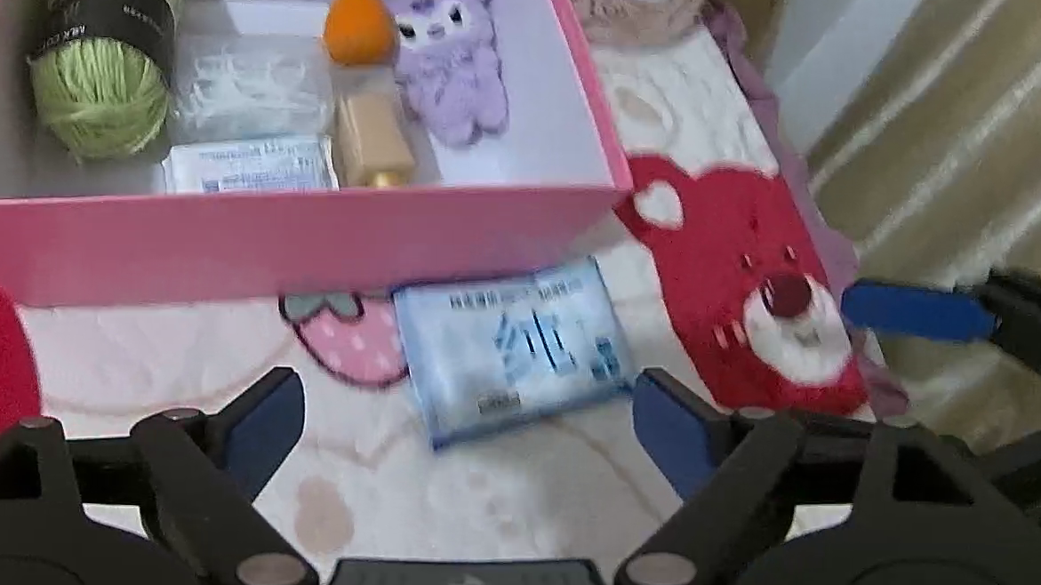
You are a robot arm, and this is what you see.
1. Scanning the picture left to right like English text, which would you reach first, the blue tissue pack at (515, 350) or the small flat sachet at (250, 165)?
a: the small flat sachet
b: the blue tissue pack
a
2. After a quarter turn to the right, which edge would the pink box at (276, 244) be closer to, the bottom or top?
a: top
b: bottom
a
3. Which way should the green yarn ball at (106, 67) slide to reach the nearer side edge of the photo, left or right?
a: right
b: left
b
